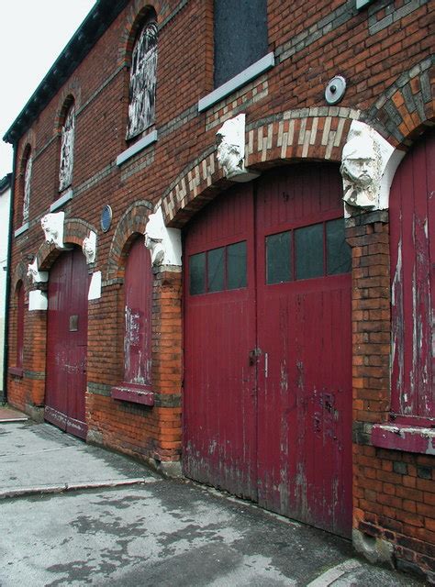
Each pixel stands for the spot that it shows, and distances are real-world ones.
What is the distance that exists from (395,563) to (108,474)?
3.66m

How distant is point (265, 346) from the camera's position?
5.13 meters

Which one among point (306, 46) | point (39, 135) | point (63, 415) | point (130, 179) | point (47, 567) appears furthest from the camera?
point (39, 135)

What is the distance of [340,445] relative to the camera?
14.1 feet

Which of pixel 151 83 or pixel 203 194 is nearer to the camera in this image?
pixel 203 194

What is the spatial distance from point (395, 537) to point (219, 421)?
2.42 meters

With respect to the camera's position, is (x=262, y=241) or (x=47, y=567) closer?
(x=47, y=567)

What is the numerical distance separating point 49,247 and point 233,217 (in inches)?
225

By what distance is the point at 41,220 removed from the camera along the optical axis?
10180 mm

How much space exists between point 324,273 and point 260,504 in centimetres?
228

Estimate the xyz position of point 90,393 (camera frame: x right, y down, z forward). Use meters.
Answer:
(-1.96, 1.55, 8.24)

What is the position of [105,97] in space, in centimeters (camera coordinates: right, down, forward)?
(-179, -312, 854)

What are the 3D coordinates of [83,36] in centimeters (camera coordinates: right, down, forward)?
(-226, -433, 902)

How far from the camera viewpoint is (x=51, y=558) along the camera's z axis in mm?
4020

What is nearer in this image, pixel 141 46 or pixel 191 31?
pixel 191 31

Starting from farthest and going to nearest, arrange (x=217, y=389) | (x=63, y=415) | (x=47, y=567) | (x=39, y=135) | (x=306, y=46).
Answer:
(x=39, y=135), (x=63, y=415), (x=217, y=389), (x=306, y=46), (x=47, y=567)

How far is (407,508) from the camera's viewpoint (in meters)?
3.52

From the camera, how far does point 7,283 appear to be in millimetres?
13391

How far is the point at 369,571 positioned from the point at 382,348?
1.49 metres

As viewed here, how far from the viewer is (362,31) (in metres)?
4.09

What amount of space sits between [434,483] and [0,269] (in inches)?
514

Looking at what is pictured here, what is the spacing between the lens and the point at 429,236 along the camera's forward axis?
363cm

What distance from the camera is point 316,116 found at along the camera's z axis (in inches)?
172
